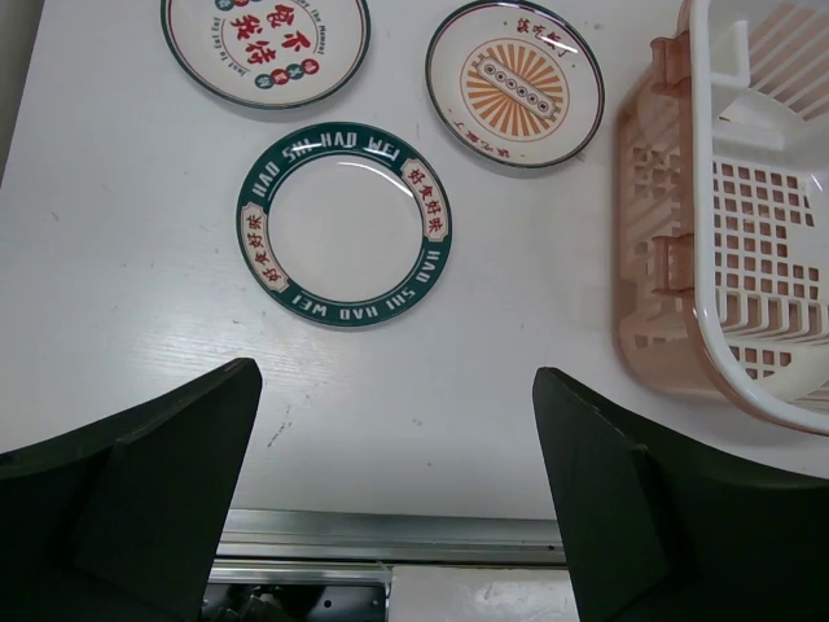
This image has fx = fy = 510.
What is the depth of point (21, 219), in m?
0.44
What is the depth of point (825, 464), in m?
0.54
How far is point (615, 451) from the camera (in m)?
0.09
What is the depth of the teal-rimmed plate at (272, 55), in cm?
48.9
